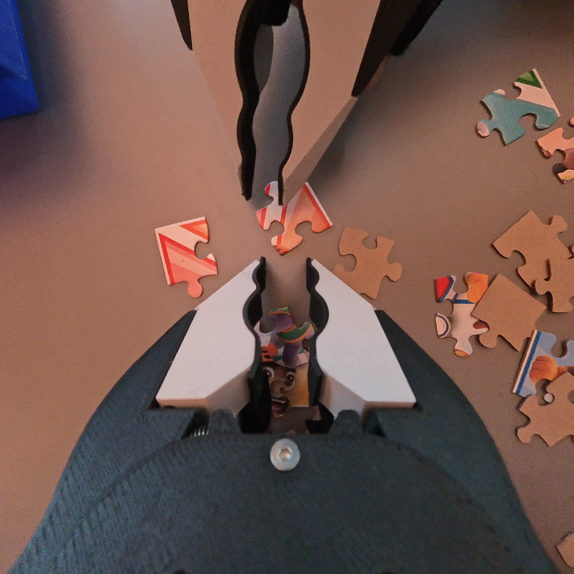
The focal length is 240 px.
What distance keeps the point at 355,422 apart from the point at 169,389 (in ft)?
0.161

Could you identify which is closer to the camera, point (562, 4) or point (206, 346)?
point (206, 346)

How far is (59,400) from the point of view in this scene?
157mm

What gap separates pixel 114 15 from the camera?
155 mm

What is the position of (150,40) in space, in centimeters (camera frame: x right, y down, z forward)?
(-8.8, -15.9, 15.5)

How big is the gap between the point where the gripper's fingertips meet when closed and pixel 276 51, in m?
0.137

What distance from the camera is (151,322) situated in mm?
157

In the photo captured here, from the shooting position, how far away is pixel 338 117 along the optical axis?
100 millimetres

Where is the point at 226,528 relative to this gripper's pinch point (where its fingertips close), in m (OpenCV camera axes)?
(-0.010, 0.056, -0.112)

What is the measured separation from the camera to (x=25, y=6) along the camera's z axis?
155 millimetres

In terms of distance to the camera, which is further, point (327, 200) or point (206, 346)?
point (327, 200)

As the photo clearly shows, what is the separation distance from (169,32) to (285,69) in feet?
0.258

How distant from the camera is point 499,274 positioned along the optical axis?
155 millimetres

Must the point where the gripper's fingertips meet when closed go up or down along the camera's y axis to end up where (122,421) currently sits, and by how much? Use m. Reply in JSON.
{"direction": "down", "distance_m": 0.048}

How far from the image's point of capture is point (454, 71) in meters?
0.154

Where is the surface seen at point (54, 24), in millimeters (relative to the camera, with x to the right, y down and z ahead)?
(-150, -170, 155)

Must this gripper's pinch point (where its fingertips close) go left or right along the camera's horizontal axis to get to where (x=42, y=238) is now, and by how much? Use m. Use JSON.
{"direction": "left", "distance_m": 0.159}

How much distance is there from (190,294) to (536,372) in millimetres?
227

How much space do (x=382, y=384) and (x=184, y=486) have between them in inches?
2.03

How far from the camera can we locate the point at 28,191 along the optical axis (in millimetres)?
156

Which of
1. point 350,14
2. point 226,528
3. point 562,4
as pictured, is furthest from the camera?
point 562,4

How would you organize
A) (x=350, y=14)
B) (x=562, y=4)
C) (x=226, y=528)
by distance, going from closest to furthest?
(x=226, y=528)
(x=350, y=14)
(x=562, y=4)

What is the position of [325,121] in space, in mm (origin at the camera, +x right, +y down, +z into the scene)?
(16, -69, 100)

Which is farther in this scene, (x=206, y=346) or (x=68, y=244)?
(x=68, y=244)

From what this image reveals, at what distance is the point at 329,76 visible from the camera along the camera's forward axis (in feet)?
0.293

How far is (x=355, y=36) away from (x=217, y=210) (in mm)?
108

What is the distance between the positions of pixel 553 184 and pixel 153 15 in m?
0.279
